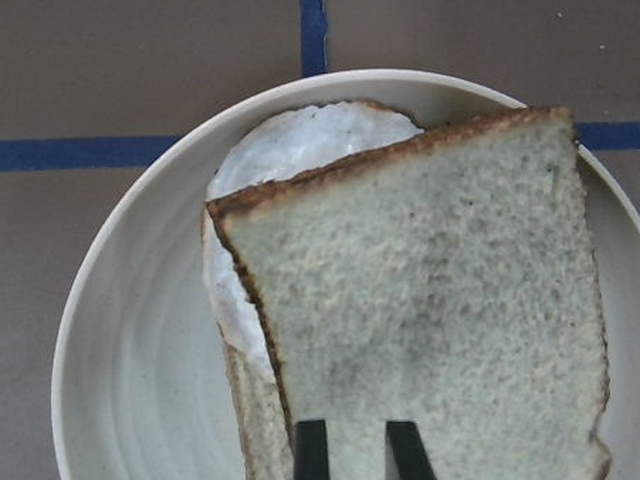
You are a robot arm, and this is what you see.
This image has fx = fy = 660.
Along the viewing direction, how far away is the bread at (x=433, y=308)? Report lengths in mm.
185 mm
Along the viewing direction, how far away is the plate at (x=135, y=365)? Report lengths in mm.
211 mm
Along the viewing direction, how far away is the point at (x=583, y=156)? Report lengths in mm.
228 mm
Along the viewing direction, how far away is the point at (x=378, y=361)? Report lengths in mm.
184 mm
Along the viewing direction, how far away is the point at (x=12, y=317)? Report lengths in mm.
214 mm
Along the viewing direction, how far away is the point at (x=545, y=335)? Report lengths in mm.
198 mm
